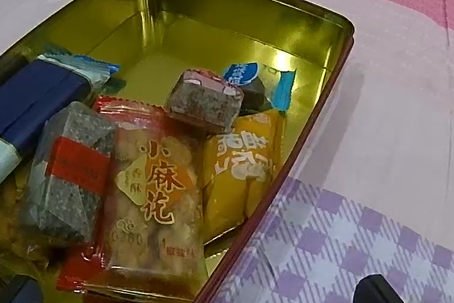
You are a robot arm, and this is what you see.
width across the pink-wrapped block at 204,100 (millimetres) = 34
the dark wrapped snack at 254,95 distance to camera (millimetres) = 209
